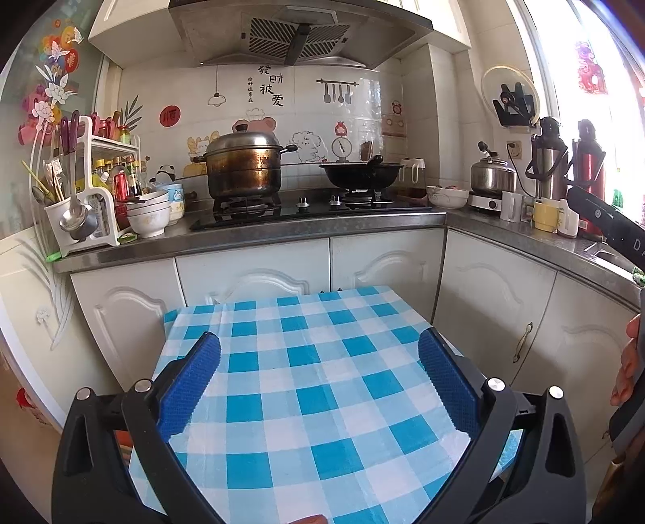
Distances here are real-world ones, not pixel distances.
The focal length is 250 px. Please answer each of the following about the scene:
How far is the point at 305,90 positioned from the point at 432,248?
0.897 meters

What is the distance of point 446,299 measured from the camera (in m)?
0.792

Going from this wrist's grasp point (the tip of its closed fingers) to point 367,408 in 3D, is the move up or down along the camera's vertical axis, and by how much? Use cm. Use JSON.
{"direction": "down", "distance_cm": 18.5}

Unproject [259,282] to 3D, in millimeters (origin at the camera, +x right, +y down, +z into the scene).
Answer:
(-158, 51, 644)

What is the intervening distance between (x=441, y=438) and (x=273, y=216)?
1.965 ft

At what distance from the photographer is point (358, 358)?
0.435 m

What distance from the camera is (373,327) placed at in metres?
0.530

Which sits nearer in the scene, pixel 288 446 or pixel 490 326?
pixel 288 446

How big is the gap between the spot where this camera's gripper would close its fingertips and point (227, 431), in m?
0.281

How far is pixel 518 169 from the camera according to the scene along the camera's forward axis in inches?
30.19

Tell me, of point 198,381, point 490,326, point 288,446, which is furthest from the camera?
point 490,326

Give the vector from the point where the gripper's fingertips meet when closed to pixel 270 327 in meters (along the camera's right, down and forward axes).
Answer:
(-0.107, 0.108, 0.402)

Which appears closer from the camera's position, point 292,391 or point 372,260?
point 292,391

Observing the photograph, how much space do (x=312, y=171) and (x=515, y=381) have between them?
45.23 inches

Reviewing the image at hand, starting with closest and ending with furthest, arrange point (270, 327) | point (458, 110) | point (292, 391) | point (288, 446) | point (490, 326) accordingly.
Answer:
point (288, 446) → point (292, 391) → point (270, 327) → point (490, 326) → point (458, 110)

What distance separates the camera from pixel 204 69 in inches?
30.69

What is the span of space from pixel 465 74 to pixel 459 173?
54.0 centimetres

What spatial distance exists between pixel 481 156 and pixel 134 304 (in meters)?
1.470

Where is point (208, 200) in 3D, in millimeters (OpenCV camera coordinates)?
(-493, -283, 1005)

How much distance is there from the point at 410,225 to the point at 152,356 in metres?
0.902

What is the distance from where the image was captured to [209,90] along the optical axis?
831mm

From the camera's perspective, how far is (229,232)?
1.818 feet

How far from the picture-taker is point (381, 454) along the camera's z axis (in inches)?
9.58

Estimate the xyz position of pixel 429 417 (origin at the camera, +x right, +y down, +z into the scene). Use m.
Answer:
(0.166, 0.231, 0.291)

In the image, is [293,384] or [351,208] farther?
[351,208]

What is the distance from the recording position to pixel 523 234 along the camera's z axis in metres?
0.448

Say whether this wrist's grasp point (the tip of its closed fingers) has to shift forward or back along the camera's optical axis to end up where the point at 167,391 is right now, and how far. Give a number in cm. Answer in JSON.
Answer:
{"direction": "back", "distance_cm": 6.6}
